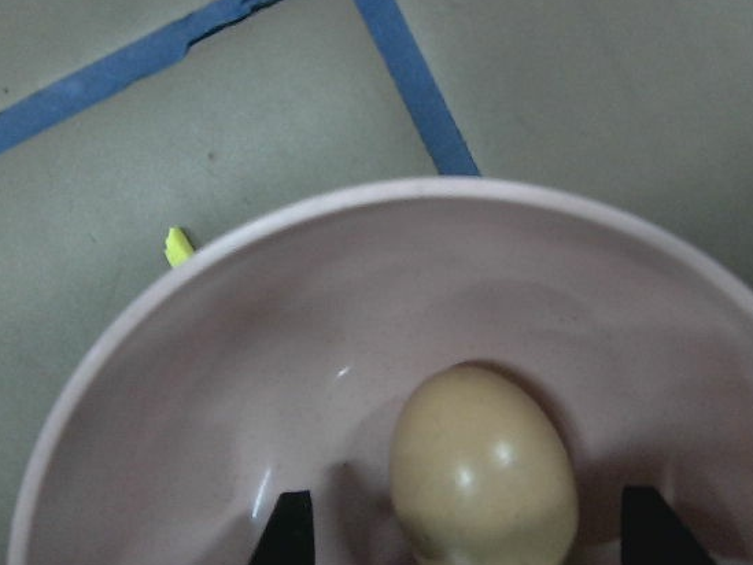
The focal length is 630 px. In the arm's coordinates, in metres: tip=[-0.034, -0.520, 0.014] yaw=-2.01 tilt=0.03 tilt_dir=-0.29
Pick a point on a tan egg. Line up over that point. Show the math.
Tan egg: at (483, 501)
Going straight down, the gripper lands at: (464, 517)
Offset right in the image ~ 0.003 m
Offset up in the image ~ 0.011 m
Image right, in the arm's axes = (cos(yaw), sin(yaw)) = (cos(-2.01), sin(-2.01)) = (-0.425, -0.905)
Image up, in the arm's axes = (-sin(yaw), cos(yaw)) = (0.905, -0.425)
Move = offset right * image right + offset up * image up = 0.003 * (-0.425, -0.905) + 0.011 * (0.905, -0.425) = (0.009, -0.007) m
New position = tip + move = (-0.034, -0.520) + (0.009, -0.007) = (-0.025, -0.527) m
Distance to move = sqrt(0.009**2 + (-0.007)**2) = 0.011 m
Lined up before moving (within 0.02 m)? 0.011 < 0.02, so yes
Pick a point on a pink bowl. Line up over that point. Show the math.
Pink bowl: at (386, 316)
Going straight down, the gripper lands at: (464, 517)
Offset right in the image ~ -0.020 m
Offset up in the image ~ 0.051 m
Image right, in the arm's axes = (cos(yaw), sin(yaw)) = (cos(-2.01), sin(-2.01)) = (-0.425, -0.905)
Image up, in the arm's axes = (-sin(yaw), cos(yaw)) = (0.905, -0.425)
Move = offset right * image right + offset up * image up = -0.020 * (-0.425, -0.905) + 0.051 * (0.905, -0.425) = (0.055, -0.004) m
New position = tip + move = (-0.034, -0.520) + (0.055, -0.004) = (0.021, -0.524) m
Distance to move = sqrt(0.055**2 + (-0.004)**2) = 0.055 m
Lined up before moving (within 0.02 m)? 0.055 >= 0.02, so no
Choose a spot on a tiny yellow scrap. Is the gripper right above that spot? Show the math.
Tiny yellow scrap: at (176, 246)
Going straight down, the gripper lands at: (464, 517)
Offset right in the image ~ -0.077 m
Offset up in the image ~ 0.069 m
Image right, in the arm's axes = (cos(yaw), sin(yaw)) = (cos(-2.01), sin(-2.01)) = (-0.425, -0.905)
Image up, in the arm's axes = (-sin(yaw), cos(yaw)) = (0.905, -0.425)
Move = offset right * image right + offset up * image up = -0.077 * (-0.425, -0.905) + 0.069 * (0.905, -0.425) = (0.095, 0.040) m
New position = tip + move = (-0.034, -0.520) + (0.095, 0.040) = (0.061, -0.480) m
Distance to move = sqrt(0.095**2 + 0.040**2) = 0.103 m
Lined up (within 0.02 m)? 0.103 >= 0.02, so no
